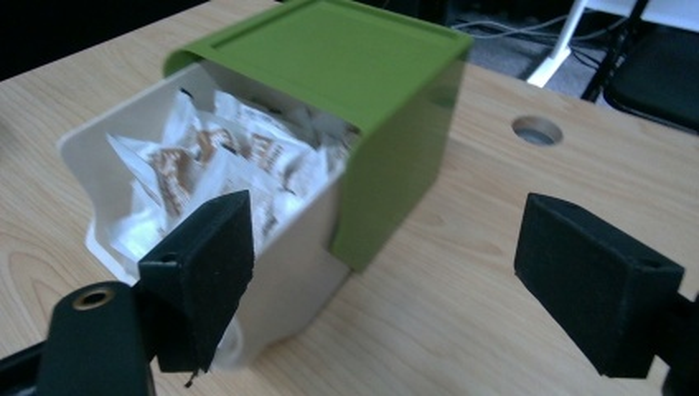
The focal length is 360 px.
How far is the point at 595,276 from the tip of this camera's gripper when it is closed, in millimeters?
59

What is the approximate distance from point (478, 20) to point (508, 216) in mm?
2003

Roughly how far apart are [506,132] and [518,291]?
18.1 centimetres

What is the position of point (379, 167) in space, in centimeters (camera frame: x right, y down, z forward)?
(1.7, -1.6, 19.6)

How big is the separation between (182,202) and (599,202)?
0.324 m

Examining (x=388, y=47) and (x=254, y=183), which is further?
(x=388, y=47)

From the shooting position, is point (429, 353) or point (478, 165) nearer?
point (429, 353)

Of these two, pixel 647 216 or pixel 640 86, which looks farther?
pixel 640 86

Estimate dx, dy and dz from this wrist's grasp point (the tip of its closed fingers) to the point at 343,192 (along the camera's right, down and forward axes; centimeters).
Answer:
(-1.1, -0.9, 6.2)

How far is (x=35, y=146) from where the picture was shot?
35.6 cm

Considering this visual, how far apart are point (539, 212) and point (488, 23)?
7.130 feet

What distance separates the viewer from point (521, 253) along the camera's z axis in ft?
0.305

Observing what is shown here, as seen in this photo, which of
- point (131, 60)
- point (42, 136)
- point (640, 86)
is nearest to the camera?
point (42, 136)

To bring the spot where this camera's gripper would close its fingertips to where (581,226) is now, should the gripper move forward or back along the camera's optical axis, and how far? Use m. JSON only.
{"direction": "back", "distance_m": 0.038}

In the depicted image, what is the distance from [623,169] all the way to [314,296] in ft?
1.021

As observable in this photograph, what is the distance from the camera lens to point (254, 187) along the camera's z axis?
0.664ft

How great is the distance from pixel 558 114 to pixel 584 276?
37.8 centimetres

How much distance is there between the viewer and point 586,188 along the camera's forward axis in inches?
12.37

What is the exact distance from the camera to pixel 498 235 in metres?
0.282

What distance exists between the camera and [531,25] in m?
1.885

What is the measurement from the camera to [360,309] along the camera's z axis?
0.241m

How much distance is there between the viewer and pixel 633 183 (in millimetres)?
318

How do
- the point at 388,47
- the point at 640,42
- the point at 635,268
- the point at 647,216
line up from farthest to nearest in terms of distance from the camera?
the point at 640,42
the point at 647,216
the point at 388,47
the point at 635,268

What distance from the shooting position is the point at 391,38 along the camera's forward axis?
23.4 centimetres

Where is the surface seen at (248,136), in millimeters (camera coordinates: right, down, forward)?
(-62, -38, 221)

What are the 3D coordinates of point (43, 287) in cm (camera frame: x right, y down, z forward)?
(-21.6, 6.4, 25.2)

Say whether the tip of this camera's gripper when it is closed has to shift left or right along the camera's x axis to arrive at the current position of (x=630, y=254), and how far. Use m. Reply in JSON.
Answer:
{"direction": "right", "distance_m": 0.042}
